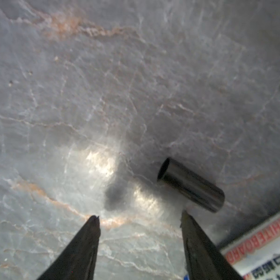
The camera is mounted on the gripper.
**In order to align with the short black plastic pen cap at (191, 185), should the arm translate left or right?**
Right.

